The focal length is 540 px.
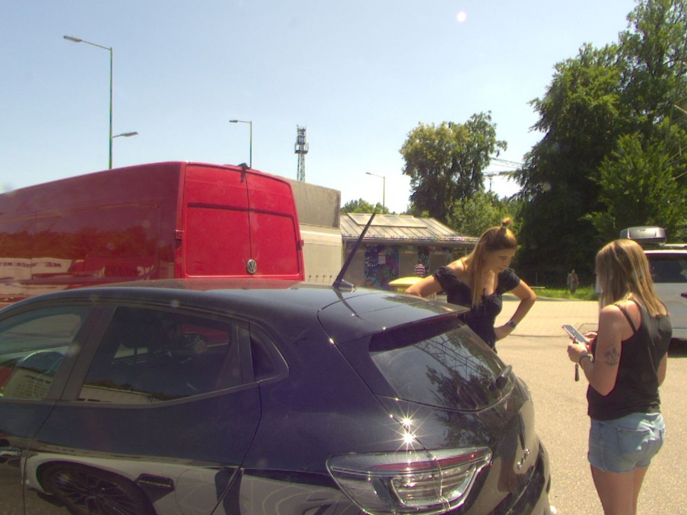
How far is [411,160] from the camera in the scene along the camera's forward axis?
2530 inches

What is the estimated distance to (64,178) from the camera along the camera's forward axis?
6153 millimetres

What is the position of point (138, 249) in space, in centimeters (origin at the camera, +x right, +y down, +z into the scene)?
(-194, -7, 513)

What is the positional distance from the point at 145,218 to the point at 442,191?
62154 millimetres

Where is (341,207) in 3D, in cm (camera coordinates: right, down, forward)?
(-4, -84, 967)

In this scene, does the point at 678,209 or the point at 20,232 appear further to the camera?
the point at 678,209

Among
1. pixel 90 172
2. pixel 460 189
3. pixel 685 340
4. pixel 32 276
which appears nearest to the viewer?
pixel 685 340

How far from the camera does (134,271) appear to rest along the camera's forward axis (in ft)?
16.9

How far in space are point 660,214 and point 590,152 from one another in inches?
928

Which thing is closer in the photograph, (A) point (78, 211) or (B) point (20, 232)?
(A) point (78, 211)

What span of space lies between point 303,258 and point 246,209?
102 centimetres

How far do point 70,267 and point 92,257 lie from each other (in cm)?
42

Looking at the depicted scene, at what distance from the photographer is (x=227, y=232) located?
5.30 m

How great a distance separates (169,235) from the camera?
4.92 metres

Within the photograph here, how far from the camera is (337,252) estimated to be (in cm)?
944

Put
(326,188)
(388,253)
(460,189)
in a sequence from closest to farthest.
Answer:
(326,188) → (388,253) → (460,189)

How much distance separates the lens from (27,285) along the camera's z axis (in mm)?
6287

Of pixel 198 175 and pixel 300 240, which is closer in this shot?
pixel 198 175

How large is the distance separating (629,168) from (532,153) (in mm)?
24925

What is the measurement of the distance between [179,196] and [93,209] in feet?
4.42

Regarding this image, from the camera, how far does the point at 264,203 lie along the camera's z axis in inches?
226

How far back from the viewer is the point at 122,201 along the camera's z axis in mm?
5381

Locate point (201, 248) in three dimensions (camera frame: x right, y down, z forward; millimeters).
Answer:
(-1318, -78, 5055)
